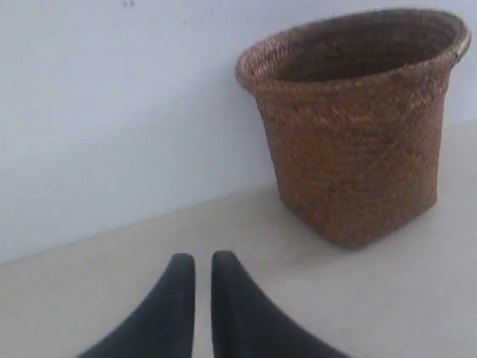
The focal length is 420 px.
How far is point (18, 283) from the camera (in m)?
0.631
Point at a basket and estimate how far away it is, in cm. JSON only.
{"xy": [357, 128], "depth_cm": 44.2}
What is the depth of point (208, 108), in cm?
63.1
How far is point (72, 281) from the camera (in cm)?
60.8
